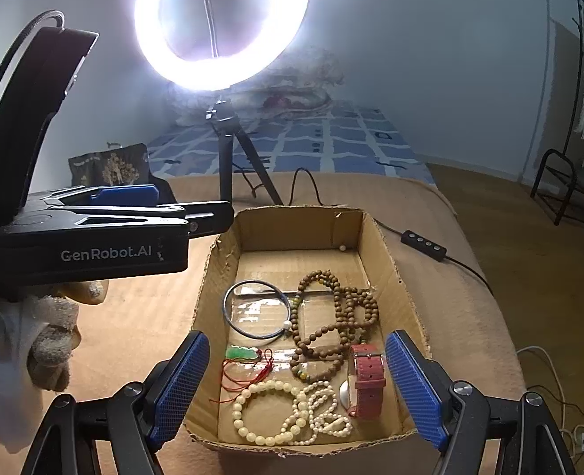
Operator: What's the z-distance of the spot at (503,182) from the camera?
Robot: 138.8 centimeters
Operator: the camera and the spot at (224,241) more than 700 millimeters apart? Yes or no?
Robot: No
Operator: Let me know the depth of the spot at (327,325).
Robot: 26.0 centimeters
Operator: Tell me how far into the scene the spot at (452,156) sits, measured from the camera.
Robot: 148.5 centimeters
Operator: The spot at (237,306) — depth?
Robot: 28.3 centimeters
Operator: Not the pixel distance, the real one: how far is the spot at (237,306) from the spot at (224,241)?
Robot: 7.3 centimeters
